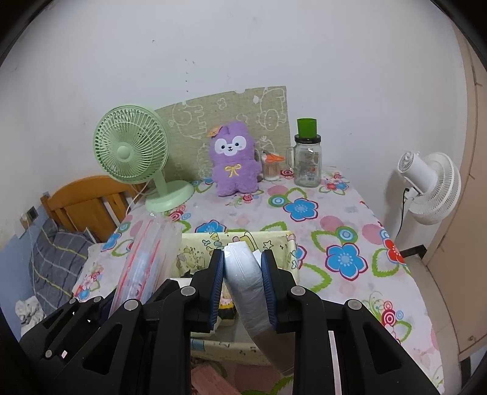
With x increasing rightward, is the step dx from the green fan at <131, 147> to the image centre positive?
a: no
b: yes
b
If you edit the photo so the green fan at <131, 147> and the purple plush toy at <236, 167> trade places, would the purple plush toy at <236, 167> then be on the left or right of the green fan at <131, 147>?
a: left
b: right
a
